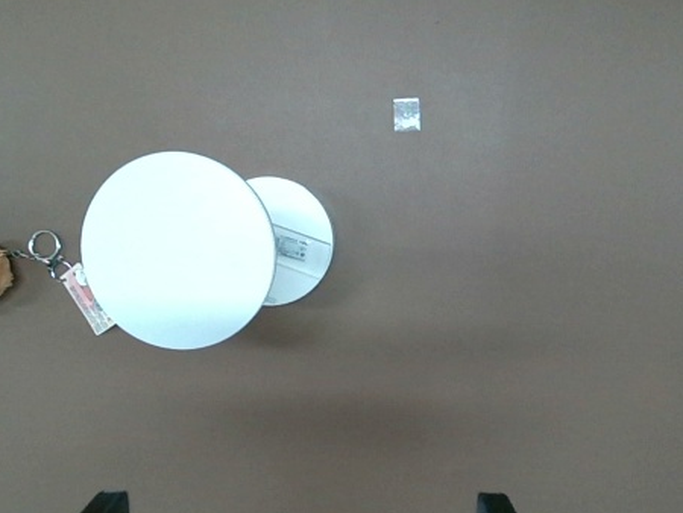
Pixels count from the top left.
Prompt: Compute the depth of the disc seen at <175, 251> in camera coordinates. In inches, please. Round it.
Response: 14 in

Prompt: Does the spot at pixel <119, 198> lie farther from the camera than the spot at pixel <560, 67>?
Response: no

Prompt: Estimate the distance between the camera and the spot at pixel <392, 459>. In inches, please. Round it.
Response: 23 in

